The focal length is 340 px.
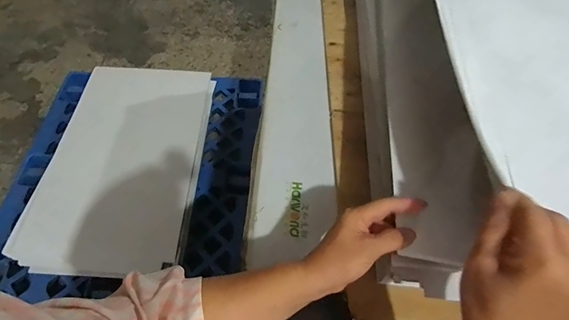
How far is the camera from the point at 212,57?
1936 millimetres

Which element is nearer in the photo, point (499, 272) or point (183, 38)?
point (499, 272)

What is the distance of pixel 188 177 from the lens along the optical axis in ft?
4.011

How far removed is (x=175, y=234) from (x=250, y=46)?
4.277 feet

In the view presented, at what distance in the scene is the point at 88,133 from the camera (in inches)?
50.43

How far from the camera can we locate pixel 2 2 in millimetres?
2008

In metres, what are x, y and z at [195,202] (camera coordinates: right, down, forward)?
(-0.337, 0.161, 1.266)

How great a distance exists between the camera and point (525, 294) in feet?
0.794

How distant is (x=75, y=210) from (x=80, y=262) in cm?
18.7

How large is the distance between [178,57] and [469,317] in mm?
1919

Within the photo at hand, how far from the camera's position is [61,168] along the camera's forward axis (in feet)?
3.900

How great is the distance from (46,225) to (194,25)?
4.657 ft

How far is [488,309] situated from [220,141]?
1.277 meters

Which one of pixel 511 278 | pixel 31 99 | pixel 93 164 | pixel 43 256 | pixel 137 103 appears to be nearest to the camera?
pixel 511 278

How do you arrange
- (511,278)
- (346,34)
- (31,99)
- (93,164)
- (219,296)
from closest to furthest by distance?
(511,278), (219,296), (346,34), (93,164), (31,99)

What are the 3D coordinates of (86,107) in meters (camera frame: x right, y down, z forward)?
(-0.789, -0.208, 1.323)

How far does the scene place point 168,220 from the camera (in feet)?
3.828

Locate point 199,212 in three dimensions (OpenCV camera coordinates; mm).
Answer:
(-318, 194, 1241)

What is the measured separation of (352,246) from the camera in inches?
13.68

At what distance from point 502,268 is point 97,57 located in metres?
2.079

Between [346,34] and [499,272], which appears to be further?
[346,34]

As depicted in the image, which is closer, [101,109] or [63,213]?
[63,213]

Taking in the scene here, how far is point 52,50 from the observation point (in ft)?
5.770
